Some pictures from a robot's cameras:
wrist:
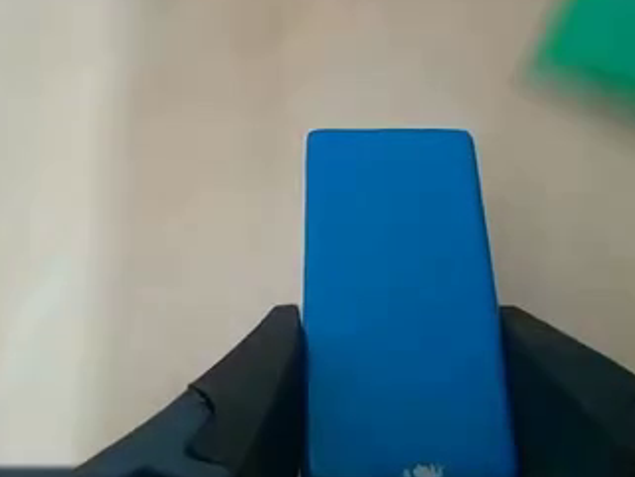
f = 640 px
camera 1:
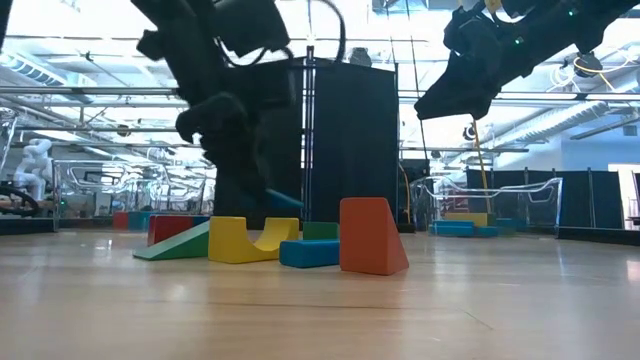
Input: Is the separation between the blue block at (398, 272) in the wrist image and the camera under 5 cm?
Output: No.
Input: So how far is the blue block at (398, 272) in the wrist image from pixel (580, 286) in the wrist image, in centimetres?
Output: Around 7.3 cm.
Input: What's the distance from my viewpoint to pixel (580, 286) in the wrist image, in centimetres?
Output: Around 14.8 cm.
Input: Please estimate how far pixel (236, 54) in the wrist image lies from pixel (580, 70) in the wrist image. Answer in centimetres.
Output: Around 8.5 cm.
